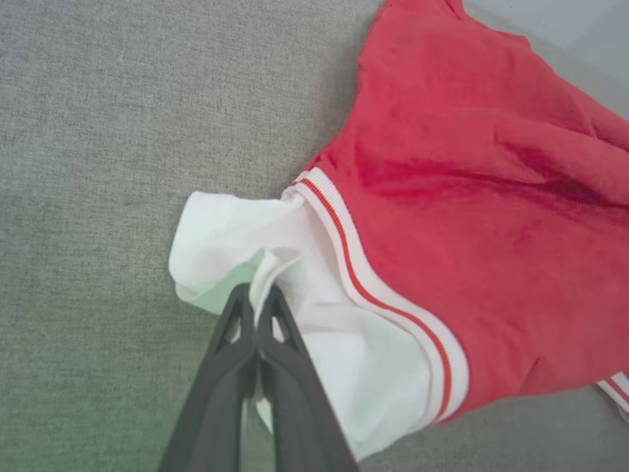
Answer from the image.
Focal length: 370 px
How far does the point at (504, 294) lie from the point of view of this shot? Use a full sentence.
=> From the lens, the point at (504, 294) is about 191 millimetres away.
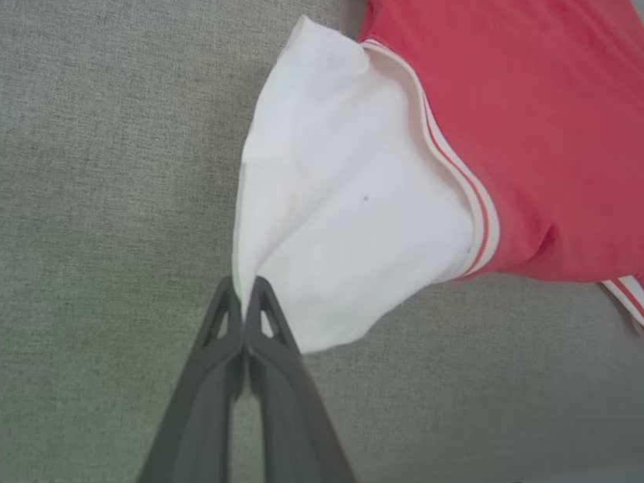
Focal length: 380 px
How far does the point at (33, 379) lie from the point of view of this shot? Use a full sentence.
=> From the lens, the point at (33, 379) is about 130 millimetres away.
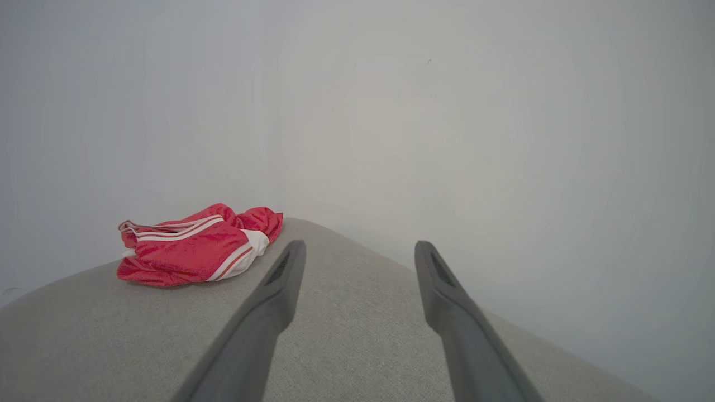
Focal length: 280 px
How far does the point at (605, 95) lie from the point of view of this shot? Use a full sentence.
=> From the lens, the point at (605, 95) is about 359 millimetres away.
